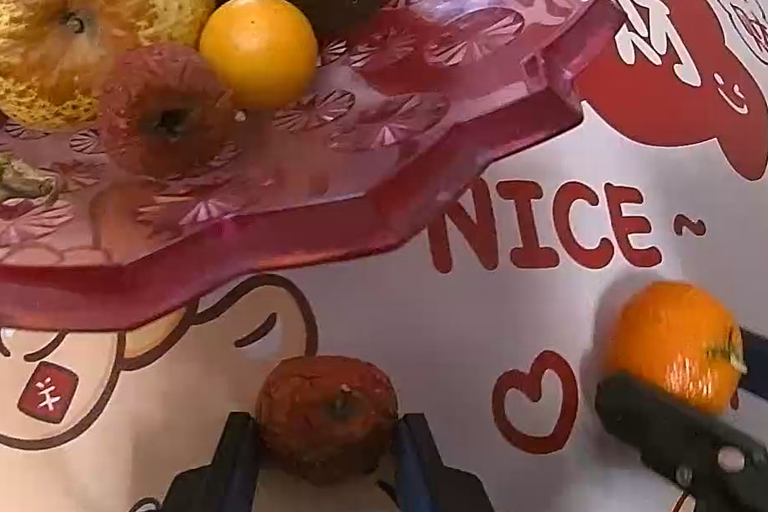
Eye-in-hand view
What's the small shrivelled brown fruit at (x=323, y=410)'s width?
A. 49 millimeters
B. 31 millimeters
B
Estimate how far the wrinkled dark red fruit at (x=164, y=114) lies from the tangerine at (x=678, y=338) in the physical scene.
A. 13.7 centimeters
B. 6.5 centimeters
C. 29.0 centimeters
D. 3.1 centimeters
A
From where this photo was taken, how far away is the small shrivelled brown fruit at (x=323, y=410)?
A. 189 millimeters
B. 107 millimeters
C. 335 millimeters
B
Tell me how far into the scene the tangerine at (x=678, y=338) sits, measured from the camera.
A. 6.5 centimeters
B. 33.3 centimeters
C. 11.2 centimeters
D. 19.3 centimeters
C
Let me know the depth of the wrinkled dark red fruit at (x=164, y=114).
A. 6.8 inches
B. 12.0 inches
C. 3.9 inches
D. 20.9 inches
C
